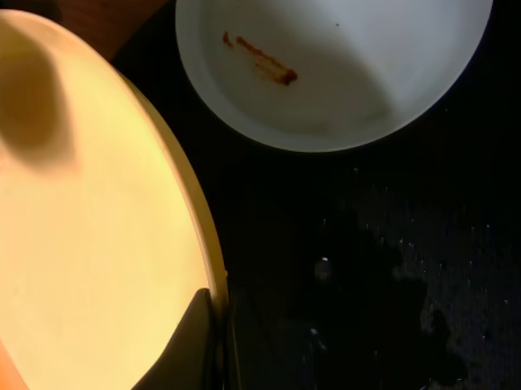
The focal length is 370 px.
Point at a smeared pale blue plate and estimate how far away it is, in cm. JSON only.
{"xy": [332, 63], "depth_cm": 23.4}
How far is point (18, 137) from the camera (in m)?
0.15
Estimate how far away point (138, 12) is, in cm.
29.8
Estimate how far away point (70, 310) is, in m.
0.14
